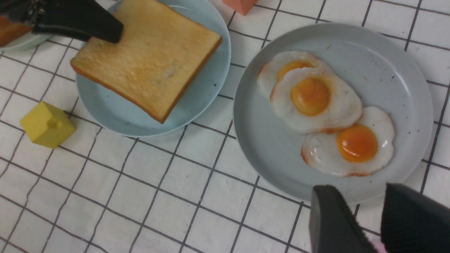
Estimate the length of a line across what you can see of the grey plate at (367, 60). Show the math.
Physical span: about 18.9 cm
Opposite edges: (234, 106), (432, 119)
Apparent span = sqrt((432 - 234)^2 + (119 - 106)^2) = 198 px
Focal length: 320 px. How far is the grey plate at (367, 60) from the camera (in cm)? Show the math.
Distance = focal length * physical span / apparent span = 320 * 18.9 / 198 = 30.5 cm
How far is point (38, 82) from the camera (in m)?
0.413
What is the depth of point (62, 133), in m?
0.370
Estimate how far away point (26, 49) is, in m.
0.433
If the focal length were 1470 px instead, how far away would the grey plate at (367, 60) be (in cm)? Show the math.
Distance = focal length * physical span / apparent span = 1470 * 18.9 / 198 = 140.3 cm
